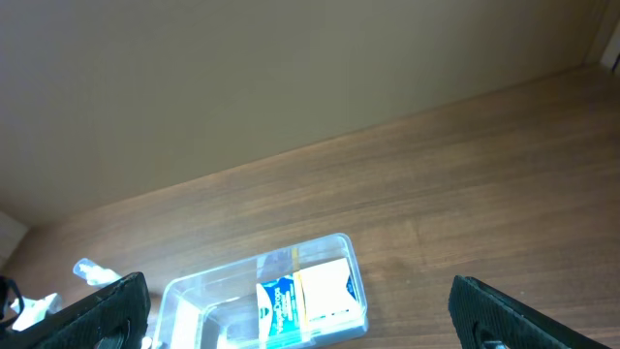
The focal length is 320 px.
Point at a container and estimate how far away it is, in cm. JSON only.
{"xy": [209, 315], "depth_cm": 56.5}
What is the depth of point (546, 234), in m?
0.475
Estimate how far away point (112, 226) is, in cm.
84.0
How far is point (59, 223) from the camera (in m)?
0.933
